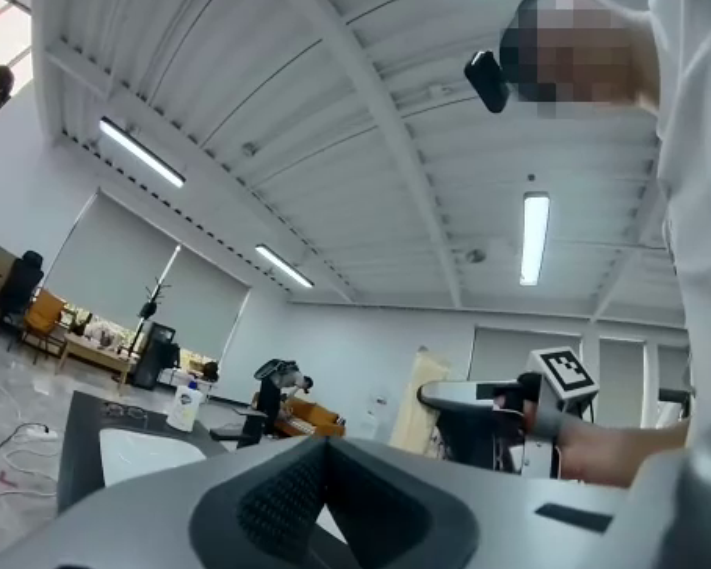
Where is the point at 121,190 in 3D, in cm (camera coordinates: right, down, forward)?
(-356.1, -167.2, 263.3)

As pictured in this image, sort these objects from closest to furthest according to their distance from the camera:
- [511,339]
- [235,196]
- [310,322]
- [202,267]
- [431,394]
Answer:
1. [431,394]
2. [235,196]
3. [511,339]
4. [202,267]
5. [310,322]

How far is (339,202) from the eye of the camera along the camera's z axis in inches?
100.48

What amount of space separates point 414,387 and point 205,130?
2.799 m

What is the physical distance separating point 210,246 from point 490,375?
16.710ft

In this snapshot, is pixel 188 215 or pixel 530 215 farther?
pixel 188 215

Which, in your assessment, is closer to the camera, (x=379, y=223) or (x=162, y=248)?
(x=379, y=223)

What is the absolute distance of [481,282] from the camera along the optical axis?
3107 millimetres

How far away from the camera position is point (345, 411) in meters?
3.461

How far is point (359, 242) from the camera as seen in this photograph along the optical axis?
3.105 m

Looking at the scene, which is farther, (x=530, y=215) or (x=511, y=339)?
(x=511, y=339)

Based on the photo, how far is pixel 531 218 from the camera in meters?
1.602

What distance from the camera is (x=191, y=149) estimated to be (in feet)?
6.743

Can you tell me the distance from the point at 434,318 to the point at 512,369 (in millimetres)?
1389

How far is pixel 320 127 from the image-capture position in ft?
5.888

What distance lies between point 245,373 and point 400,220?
407.7 centimetres

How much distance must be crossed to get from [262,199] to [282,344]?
10.085ft

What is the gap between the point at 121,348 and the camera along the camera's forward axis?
2.237m

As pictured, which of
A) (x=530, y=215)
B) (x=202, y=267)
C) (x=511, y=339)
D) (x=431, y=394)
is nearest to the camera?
(x=431, y=394)

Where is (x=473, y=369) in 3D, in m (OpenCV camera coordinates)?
(1.741, 1.166, 3.155)

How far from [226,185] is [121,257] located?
90.37 inches

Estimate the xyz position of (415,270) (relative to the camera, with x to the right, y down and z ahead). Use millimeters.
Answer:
(840, -205, 3328)

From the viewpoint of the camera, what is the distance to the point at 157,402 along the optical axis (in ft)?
7.353
